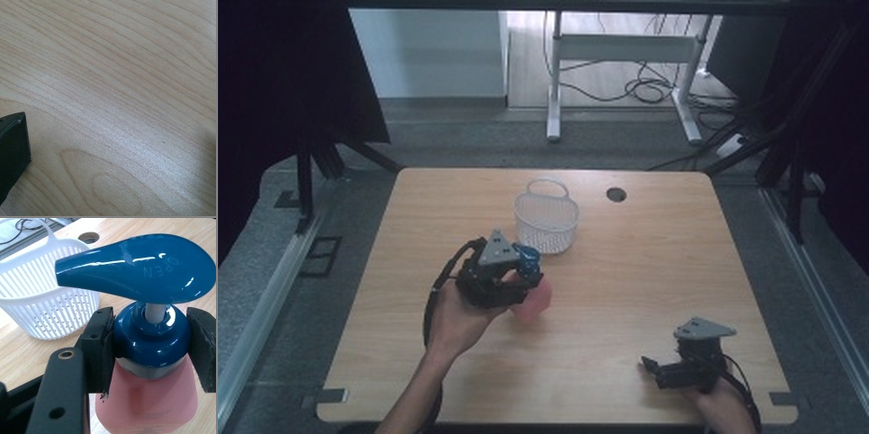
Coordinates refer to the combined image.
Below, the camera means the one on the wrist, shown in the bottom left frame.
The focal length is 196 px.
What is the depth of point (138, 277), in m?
0.065
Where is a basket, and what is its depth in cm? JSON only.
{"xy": [37, 299], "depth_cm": 21.5}
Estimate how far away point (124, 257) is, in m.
0.065
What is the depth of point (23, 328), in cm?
26.7
